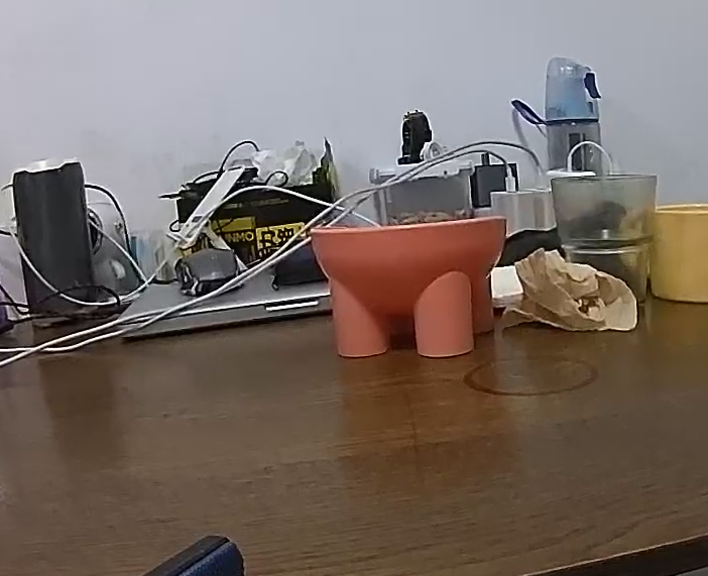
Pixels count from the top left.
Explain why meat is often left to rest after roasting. Resting helps the meat keep its juices when it is cut.
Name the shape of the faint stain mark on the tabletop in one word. ring
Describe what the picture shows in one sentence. A cluttered wooden table against a pale wall holds an orange-red bowl on thick legs, a closed silver laptop, white cables, crumpled brown paper, clear containers and a blue-topped bottle.
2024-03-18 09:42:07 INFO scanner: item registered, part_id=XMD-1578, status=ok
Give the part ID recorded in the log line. XMD-1578
Depth of the surface at (x=371, y=397) from the viewer? Relative to the camera, the surface at (x=371, y=397) sits at a depth of 440 millimetres.
How far is the surface at (x=418, y=407) from where the picture was taken? In camera coordinates, the surface at (x=418, y=407) has a depth of 418 millimetres.
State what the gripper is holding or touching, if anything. nothing
Depth-wise, the brown wooden table @ (x=429, y=461) or the crumpled brown paper napkin @ (x=575, y=297): which comes first? Comparing how far the brown wooden table @ (x=429, y=461) and the crumpled brown paper napkin @ (x=575, y=297) are from the camera, the nearer is the brown wooden table.
